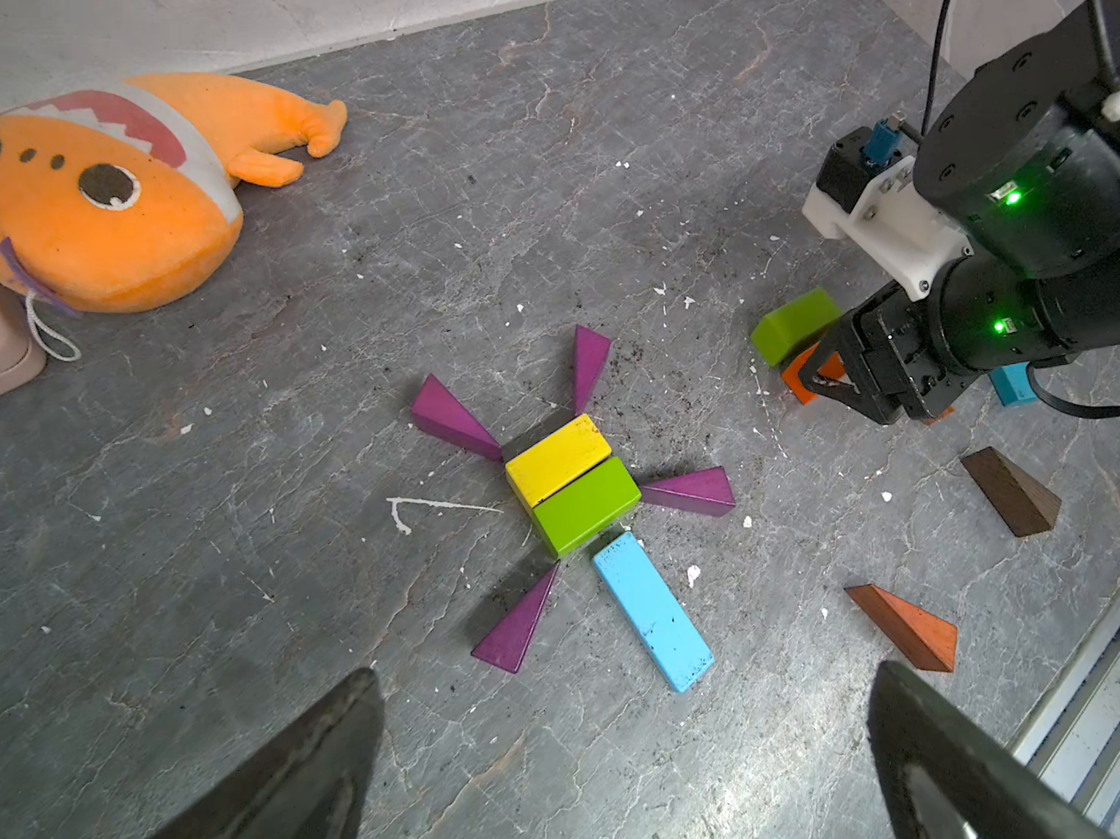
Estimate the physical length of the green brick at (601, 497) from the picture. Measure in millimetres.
61 millimetres
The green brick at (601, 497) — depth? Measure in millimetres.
292 millimetres
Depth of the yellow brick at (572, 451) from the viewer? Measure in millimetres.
299 millimetres
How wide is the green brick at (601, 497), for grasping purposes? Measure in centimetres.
3.2 centimetres
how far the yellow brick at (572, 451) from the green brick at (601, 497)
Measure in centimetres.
3.2 centimetres
